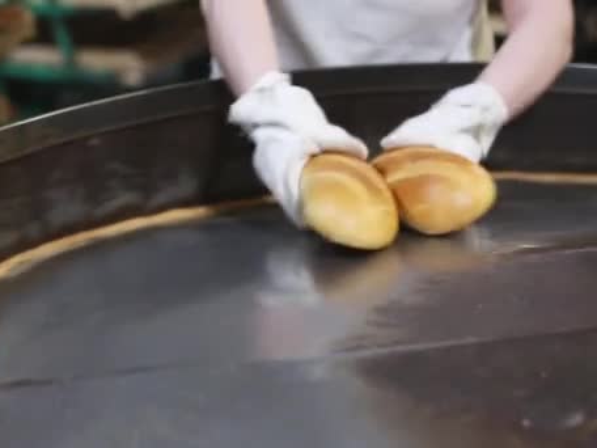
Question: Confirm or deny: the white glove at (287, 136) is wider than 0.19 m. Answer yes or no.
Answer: no

